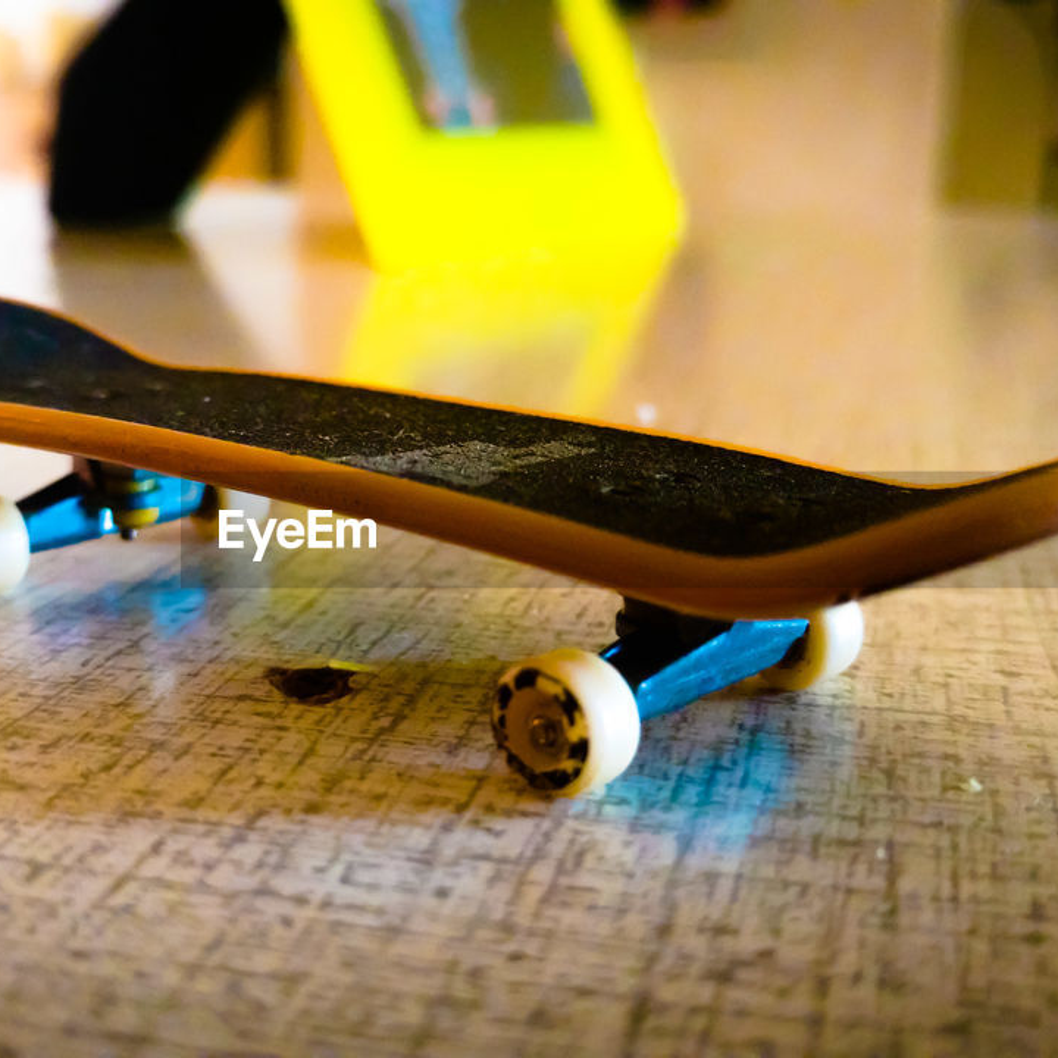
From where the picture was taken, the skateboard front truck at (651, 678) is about 132 mm away.
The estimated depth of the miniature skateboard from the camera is 137 mm.
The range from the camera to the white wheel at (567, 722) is 128 mm.
